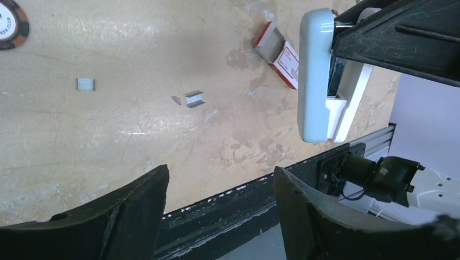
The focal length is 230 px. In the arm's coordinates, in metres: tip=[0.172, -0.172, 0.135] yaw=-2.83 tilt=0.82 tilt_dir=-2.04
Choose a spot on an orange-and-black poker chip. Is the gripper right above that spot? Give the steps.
Orange-and-black poker chip: at (13, 17)
Going straight down, the gripper lands at: (151, 126)
Offset right in the image ≈ -0.089 m
Offset up in the image ≈ 0.095 m
Image right, in the arm's axes = (cos(yaw), sin(yaw)) = (cos(-2.83), sin(-2.83)) = (-0.952, -0.307)
Image up, in the arm's axes = (-sin(yaw), cos(yaw)) = (0.307, -0.952)
Move = offset right × image right + offset up × image up = -0.089 × (-0.952, -0.307) + 0.095 × (0.307, -0.952) = (0.114, -0.063) m
New position = tip + move = (0.172, -0.172) + (0.114, -0.063) = (0.286, -0.235) m
Distance to move = √(0.114² + (-0.063)²) = 0.130 m
Lined up (within 0.02 m)? 0.130 ≥ 0.02, so no
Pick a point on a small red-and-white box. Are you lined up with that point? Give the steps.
Small red-and-white box: at (273, 48)
Going straight down, the gripper lands at: (151, 126)
Offset right in the image ≈ 0.172 m
Offset up in the image ≈ 0.084 m
Image right, in the arm's axes = (cos(yaw), sin(yaw)) = (cos(-2.83), sin(-2.83)) = (-0.952, -0.307)
Image up, in the arm's axes = (-sin(yaw), cos(yaw)) = (0.307, -0.952)
Move = offset right × image right + offset up × image up = 0.172 × (-0.952, -0.307) + 0.084 × (0.307, -0.952) = (-0.138, -0.133) m
New position = tip + move = (0.172, -0.172) + (-0.138, -0.133) = (0.034, -0.305) m
Distance to move = √((-0.138)² + (-0.133)²) = 0.192 m
Lined up (within 0.02 m)? 0.192 ≥ 0.02, so no
